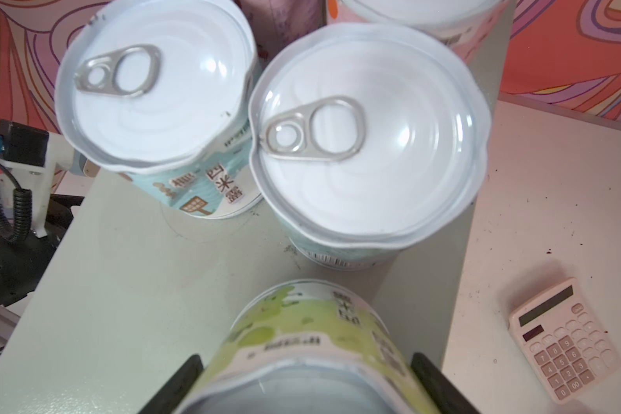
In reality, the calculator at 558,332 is 5 inches wide.
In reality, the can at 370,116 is 3 inches wide.
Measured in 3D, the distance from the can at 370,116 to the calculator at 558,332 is 21 inches.
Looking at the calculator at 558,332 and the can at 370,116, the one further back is the calculator.
